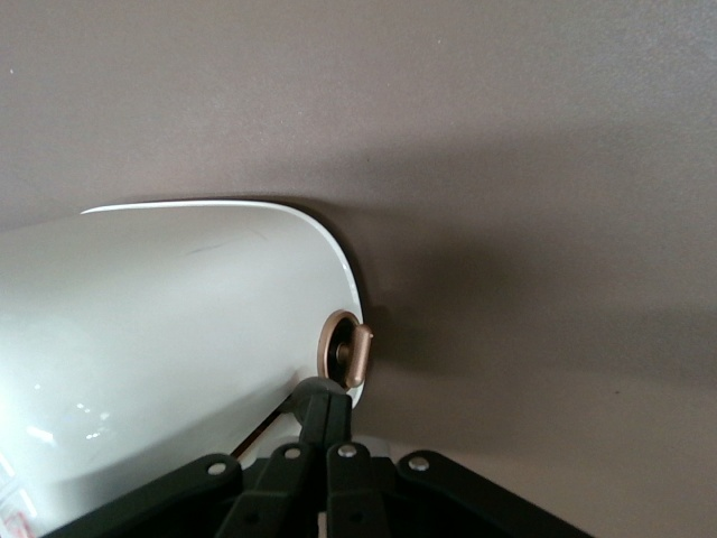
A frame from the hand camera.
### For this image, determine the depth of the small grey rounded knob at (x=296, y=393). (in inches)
6 inches

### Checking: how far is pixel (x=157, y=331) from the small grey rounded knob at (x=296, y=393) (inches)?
2 inches

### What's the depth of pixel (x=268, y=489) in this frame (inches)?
4 inches

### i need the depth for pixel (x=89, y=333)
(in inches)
5 inches

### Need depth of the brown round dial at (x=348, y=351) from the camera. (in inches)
8 inches

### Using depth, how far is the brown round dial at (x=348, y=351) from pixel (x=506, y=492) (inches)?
4 inches

